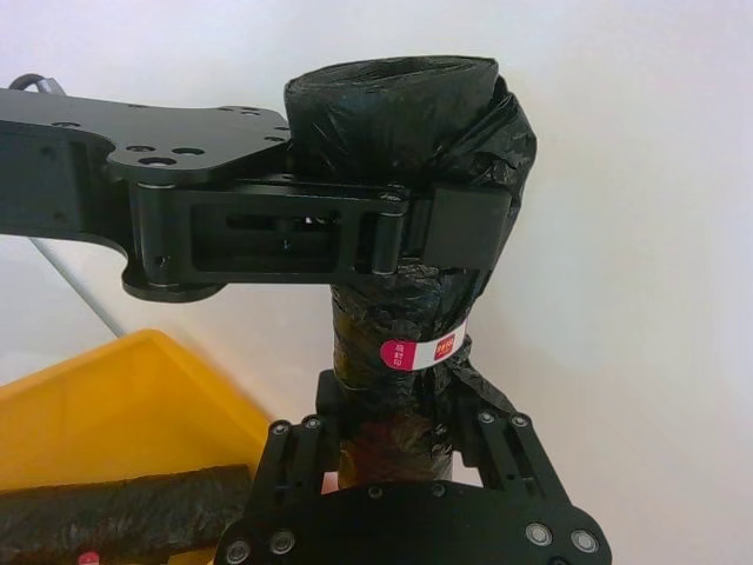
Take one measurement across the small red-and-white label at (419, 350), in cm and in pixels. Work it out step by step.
Real size ≈ 2.6 cm
Edge pixels: (384, 360), (463, 339)
Size in pixels = √((463 - 384)² + (360 - 339)²) = 82 px
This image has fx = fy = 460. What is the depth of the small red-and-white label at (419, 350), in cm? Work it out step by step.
Depth = focal length × real size / size in pixels = 460 × 2.6 / 82 = 14.6 cm
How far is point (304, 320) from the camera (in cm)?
29.1
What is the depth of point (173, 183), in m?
0.096
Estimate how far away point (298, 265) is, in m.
0.112
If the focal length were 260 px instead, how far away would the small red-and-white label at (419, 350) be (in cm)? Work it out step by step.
Depth = focal length × real size / size in pixels = 260 × 2.6 / 82 = 8.2 cm
